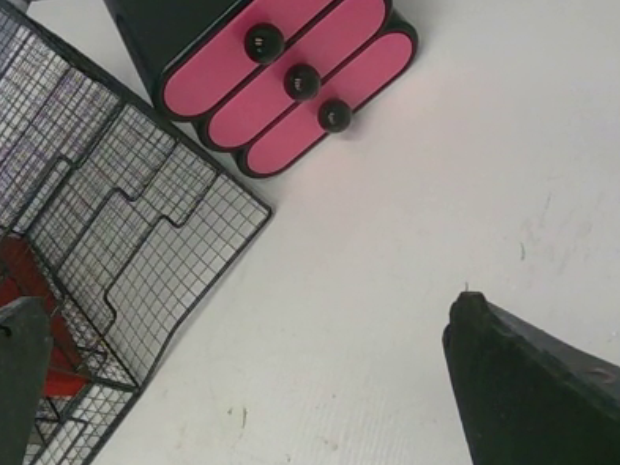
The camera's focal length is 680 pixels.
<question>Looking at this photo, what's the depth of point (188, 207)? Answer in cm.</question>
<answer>69.2</answer>
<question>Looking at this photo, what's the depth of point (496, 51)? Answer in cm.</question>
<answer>58.1</answer>
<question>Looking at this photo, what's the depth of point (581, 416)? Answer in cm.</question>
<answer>9.1</answer>
